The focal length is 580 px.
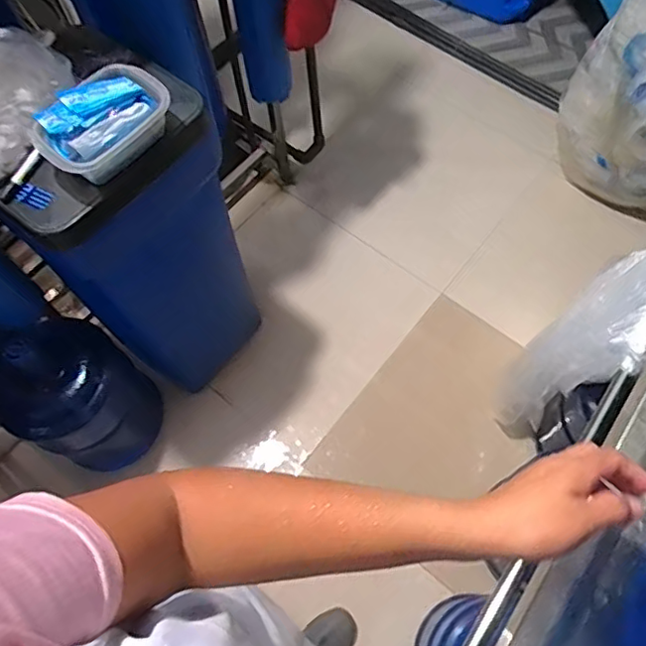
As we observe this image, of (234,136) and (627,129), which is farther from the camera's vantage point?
(234,136)

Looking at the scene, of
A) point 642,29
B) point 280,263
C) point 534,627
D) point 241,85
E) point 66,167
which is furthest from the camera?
point 280,263

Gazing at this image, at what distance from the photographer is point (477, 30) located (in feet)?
6.787

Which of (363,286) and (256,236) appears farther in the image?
(256,236)

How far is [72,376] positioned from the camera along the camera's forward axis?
3.867 ft

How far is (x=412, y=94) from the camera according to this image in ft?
6.028

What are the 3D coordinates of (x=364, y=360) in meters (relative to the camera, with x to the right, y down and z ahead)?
(0.111, 0.098, 1.539)

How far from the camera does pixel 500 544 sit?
0.370m

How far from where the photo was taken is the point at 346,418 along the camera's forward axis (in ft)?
4.829

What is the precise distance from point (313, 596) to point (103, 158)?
102.0 cm

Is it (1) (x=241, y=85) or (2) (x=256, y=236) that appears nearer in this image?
(1) (x=241, y=85)

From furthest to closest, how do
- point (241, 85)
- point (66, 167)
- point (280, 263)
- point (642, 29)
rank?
point (280, 263)
point (241, 85)
point (642, 29)
point (66, 167)

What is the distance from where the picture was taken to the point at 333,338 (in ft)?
5.207

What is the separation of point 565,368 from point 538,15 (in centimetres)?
153.1

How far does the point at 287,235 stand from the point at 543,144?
834 mm

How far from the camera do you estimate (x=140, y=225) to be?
0.884 m

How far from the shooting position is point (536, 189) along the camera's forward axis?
5.156ft

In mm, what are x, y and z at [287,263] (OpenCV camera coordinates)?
(-110, -186, 1773)

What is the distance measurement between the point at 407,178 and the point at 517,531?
1520 mm

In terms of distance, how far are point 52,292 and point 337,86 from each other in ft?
3.505

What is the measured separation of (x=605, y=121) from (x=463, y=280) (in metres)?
0.520

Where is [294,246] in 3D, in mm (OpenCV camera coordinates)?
(-89, -240, 1787)

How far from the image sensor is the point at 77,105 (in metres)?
0.765
